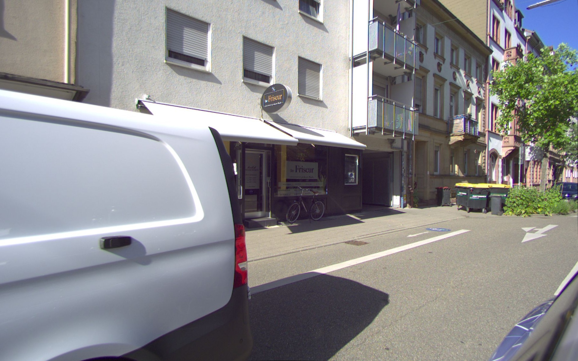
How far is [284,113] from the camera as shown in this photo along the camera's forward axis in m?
9.91

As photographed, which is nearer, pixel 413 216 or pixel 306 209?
pixel 306 209

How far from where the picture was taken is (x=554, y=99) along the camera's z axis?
519 inches

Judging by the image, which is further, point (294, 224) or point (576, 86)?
point (576, 86)

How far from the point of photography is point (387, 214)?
12251 millimetres

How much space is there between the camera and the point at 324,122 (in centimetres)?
1116

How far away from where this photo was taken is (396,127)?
39.1ft

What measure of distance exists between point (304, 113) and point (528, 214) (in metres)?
11.3

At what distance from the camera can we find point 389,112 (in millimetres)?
11589

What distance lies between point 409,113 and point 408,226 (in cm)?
548

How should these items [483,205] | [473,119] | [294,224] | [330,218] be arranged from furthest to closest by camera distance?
[473,119]
[483,205]
[330,218]
[294,224]

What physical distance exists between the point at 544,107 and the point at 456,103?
18.7 ft

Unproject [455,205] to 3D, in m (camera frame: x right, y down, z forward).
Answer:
(9.24, 1.50, 16.23)

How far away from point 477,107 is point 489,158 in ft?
14.0

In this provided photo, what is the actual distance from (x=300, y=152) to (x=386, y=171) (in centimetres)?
532

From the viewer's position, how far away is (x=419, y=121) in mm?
13126

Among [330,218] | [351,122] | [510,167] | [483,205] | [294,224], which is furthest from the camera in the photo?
[510,167]

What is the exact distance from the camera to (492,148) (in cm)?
2357

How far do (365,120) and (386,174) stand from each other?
15.8ft

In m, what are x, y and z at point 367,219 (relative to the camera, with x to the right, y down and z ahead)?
(2.97, 1.49, 10.84)

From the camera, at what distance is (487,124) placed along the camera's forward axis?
902 inches

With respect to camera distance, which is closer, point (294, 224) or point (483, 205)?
point (294, 224)

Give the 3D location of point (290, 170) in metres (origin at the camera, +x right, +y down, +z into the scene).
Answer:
(0.18, -0.22, 10.06)
